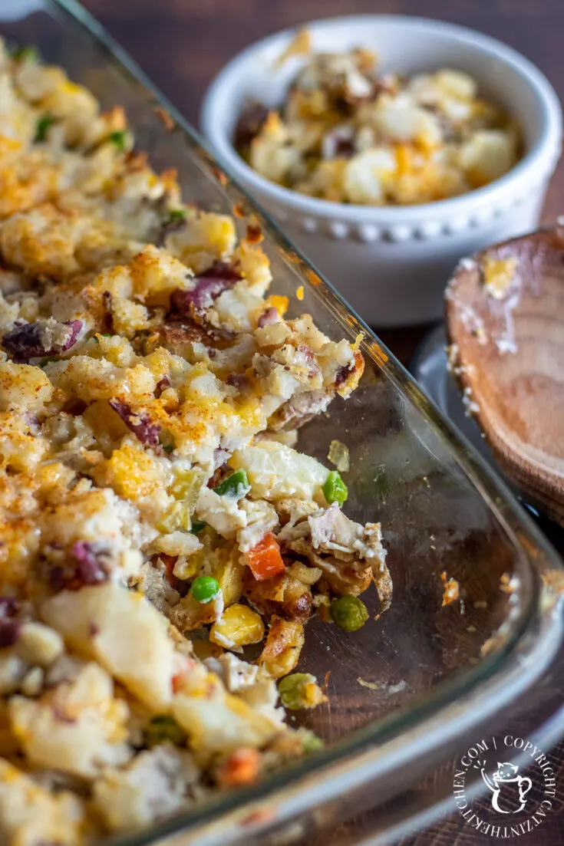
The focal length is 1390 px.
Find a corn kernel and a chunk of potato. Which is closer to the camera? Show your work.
Corn kernel: pixel (237, 627), depth ≈ 26.4 cm
Chunk of potato: pixel (117, 637), depth ≈ 22.7 cm
Comparison: 22.7 < 26.4
Answer: chunk of potato
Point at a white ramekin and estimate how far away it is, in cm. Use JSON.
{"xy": [397, 235], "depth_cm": 34.9}
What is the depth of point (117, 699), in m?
0.227
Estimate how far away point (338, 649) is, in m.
0.267
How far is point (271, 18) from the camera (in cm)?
50.7
